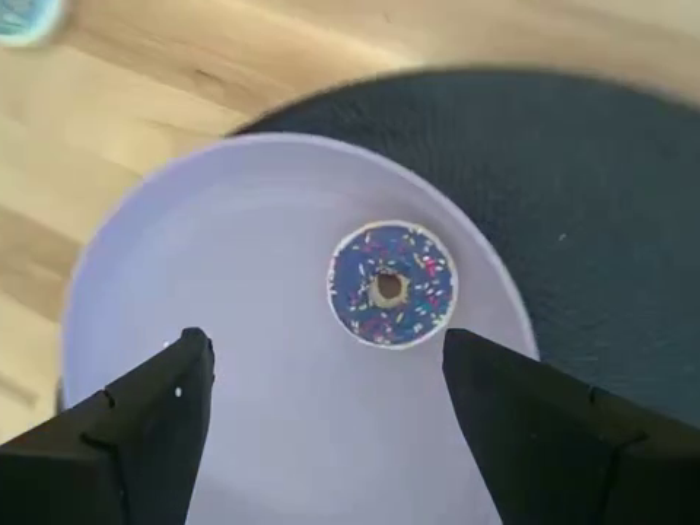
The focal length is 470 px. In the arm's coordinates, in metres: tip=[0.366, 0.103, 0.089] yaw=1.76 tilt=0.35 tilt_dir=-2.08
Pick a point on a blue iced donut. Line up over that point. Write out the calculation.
Blue iced donut: at (391, 270)
Going straight down, the gripper lands at: (362, 288)
Gap right in the picture ~ 0.011 m
Gap up in the picture ~ 0.007 m
Picture right, in the arm's axes = (cos(yaw), sin(yaw)) = (cos(1.76), sin(1.76)) = (-0.188, 0.982)
Picture up, in the arm's axes = (-sin(yaw), cos(yaw)) = (-0.982, -0.188)
Move = gap right * picture right + gap up * picture up = 0.011 * (-0.188, 0.982) + 0.007 * (-0.982, -0.188) = (-0.009, 0.009) m
Target = tip + move = (0.366, 0.103) + (-0.009, 0.009) = (0.357, 0.112) m
Length of the move = sqrt((-0.009)**2 + 0.009**2) = 0.013 m
Lined up before the move (within 0.02 m)? 0.013 < 0.02, so yes
